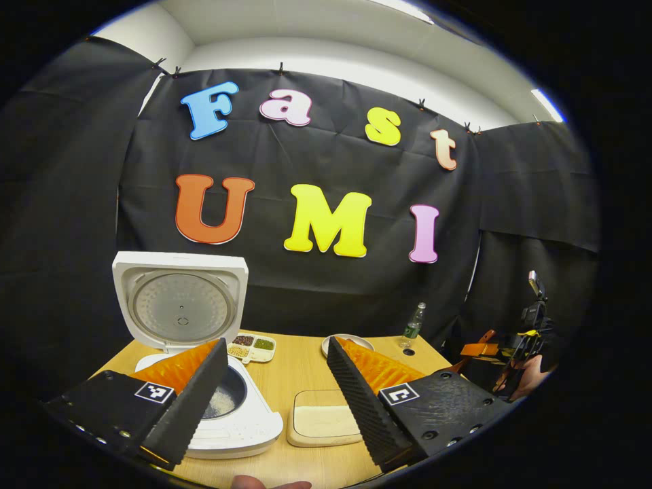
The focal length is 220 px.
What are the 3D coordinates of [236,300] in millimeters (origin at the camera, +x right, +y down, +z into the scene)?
(-158, 115, 351)

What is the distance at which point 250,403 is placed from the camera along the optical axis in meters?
0.26

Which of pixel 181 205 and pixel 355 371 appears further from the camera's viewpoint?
pixel 181 205

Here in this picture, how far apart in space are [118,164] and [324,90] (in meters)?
0.97

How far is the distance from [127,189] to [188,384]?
918mm

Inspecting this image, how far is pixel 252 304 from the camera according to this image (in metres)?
0.79

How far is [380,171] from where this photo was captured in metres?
0.88

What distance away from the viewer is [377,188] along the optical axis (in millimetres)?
892

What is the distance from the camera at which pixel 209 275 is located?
0.993ft

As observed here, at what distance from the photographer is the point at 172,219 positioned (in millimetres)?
665

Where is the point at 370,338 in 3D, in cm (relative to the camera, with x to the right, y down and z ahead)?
(19.9, 43.2, 80.7)

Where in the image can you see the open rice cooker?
(212, 411)

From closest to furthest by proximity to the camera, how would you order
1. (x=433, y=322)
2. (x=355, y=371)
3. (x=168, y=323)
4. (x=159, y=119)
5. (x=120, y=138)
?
(x=355, y=371)
(x=168, y=323)
(x=120, y=138)
(x=159, y=119)
(x=433, y=322)

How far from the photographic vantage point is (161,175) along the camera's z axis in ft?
2.04

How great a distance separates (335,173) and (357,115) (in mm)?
360

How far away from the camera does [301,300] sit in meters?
0.84

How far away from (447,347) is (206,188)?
142.5cm

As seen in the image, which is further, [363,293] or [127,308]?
[363,293]
